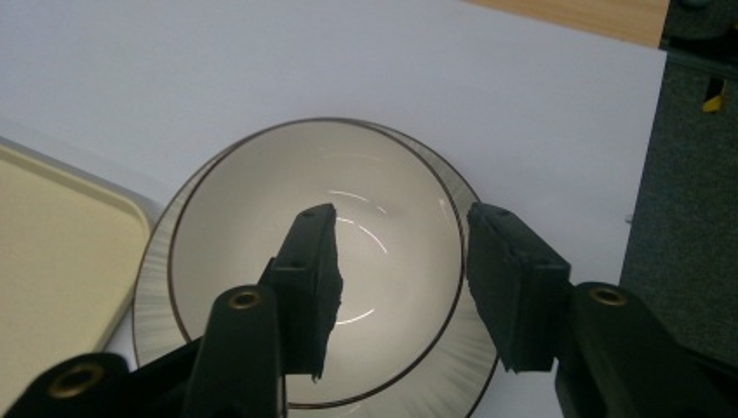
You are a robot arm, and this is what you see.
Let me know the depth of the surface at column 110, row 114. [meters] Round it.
0.26
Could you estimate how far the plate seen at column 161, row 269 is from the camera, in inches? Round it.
8
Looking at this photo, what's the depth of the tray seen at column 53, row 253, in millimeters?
228
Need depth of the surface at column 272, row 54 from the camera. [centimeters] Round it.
27
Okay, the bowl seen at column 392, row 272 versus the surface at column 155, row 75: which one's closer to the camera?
bowl seen at column 392, row 272
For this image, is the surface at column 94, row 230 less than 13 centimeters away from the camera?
no
